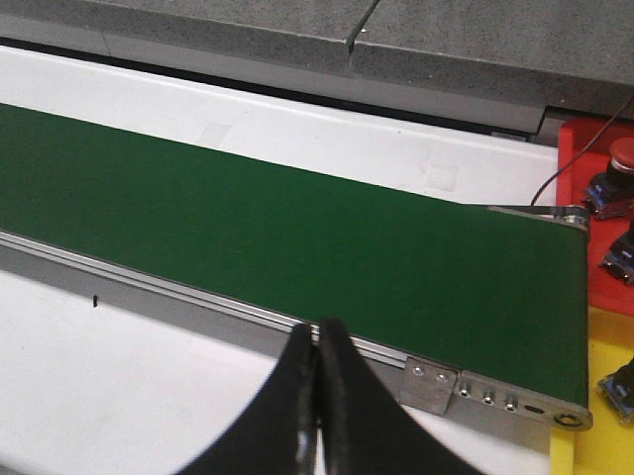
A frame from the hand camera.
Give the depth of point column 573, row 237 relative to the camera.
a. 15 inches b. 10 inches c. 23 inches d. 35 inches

a

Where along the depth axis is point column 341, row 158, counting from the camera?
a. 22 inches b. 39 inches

a

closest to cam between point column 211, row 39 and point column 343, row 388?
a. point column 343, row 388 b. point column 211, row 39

a

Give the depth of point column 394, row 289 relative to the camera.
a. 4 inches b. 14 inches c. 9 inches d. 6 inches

b

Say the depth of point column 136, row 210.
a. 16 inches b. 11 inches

a

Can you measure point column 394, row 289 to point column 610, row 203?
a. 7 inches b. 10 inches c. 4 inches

b

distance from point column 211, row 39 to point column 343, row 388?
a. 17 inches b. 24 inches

b

